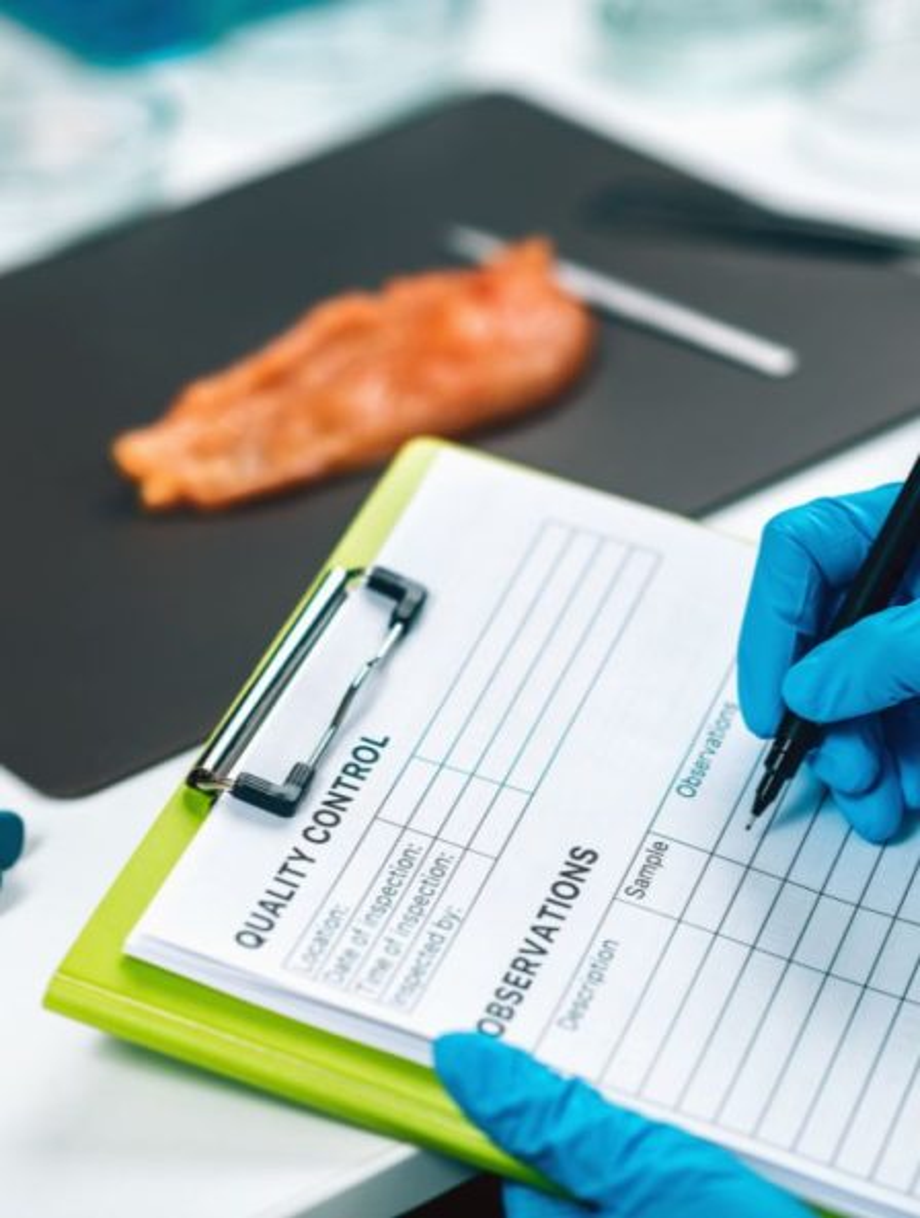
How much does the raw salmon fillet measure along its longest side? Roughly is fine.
Approx. 20cm.

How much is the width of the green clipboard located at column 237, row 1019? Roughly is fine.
Approx. 21cm.

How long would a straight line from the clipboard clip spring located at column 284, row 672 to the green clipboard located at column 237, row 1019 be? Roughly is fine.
Approx. 14cm.

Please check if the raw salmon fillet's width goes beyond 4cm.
Yep.

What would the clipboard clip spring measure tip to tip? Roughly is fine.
Approx. 9cm.

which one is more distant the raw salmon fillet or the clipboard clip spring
The raw salmon fillet.

